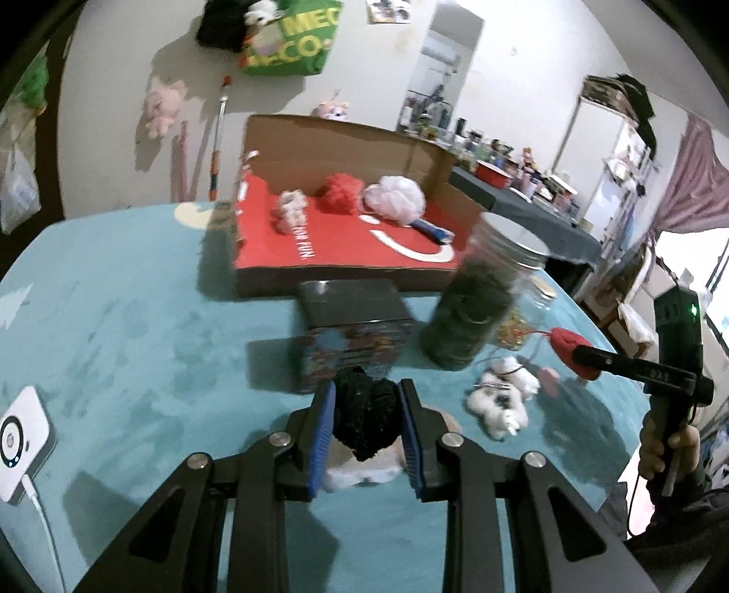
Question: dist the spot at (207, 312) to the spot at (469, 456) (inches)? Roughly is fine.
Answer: 8 inches

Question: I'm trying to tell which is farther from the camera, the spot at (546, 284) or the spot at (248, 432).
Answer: the spot at (546, 284)

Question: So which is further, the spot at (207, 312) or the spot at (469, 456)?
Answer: the spot at (207, 312)

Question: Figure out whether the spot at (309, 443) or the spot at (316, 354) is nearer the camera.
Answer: the spot at (309, 443)

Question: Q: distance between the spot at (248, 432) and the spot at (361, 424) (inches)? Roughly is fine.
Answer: 3 inches

